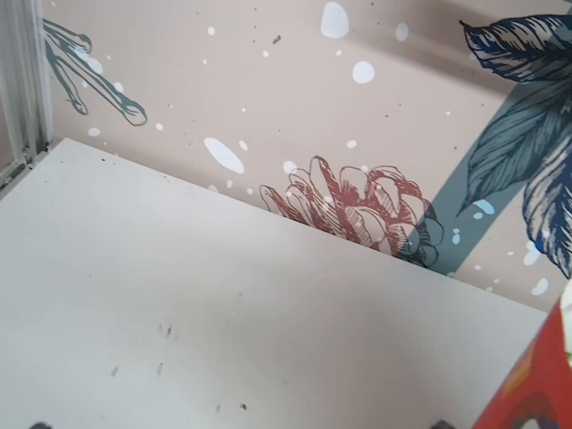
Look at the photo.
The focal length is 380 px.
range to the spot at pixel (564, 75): 42.8 cm.
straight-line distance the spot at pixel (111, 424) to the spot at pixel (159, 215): 23.7 cm.
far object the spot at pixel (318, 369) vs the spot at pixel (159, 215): The spot at pixel (159, 215).
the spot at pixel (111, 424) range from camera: 29.4 cm.
